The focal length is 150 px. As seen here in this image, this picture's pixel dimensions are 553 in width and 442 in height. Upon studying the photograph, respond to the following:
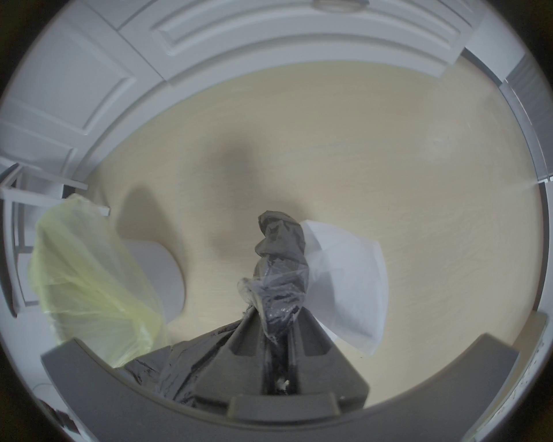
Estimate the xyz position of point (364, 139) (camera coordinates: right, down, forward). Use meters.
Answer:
(0.159, -0.146, 0.225)

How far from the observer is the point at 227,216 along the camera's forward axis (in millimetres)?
251

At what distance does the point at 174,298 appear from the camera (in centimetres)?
22.1

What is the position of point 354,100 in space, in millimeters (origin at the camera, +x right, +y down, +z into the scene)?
(160, -247, 232)

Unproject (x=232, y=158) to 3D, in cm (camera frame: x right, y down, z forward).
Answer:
(-8.0, -11.6, 25.9)

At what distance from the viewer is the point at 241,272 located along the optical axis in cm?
24.1

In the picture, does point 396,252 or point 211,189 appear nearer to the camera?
point 396,252

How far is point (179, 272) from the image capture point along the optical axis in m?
0.258

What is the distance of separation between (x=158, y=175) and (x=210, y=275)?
265mm

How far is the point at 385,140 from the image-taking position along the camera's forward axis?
219 mm

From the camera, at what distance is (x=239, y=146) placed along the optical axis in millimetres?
258

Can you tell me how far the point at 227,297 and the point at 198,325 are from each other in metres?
0.109

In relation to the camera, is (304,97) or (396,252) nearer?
(396,252)

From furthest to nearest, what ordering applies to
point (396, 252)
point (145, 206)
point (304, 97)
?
point (145, 206) > point (304, 97) > point (396, 252)

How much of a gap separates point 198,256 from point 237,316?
0.130 m

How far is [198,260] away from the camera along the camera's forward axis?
10.09 inches

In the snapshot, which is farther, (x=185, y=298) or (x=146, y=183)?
(x=146, y=183)

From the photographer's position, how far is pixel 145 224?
11.26 inches

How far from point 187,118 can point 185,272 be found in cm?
35.8

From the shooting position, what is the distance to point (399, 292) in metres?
0.198

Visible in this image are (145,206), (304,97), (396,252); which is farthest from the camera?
(145,206)

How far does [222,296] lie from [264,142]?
0.949ft

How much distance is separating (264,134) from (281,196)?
0.407 ft
